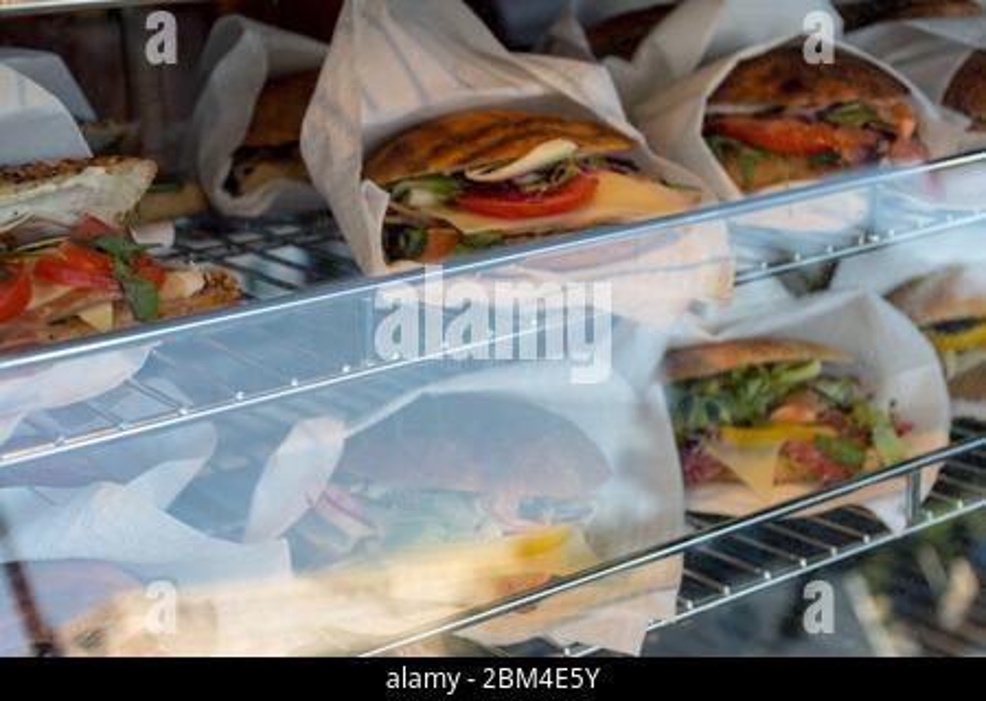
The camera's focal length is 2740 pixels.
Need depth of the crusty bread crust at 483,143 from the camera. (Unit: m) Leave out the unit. 1.153
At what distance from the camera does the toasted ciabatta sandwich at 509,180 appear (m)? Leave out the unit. 1.166
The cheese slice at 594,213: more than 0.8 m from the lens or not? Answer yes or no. yes
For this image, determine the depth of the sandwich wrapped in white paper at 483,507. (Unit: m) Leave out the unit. 1.148
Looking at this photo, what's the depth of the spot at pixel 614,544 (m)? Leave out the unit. 1.183
